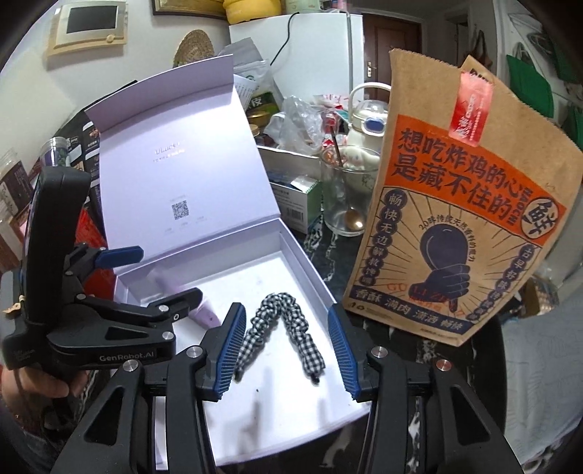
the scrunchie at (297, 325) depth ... 7.9 inches.
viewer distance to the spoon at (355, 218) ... 12.2 inches.
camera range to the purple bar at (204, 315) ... 8.4 inches.
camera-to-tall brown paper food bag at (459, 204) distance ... 4.2 inches.
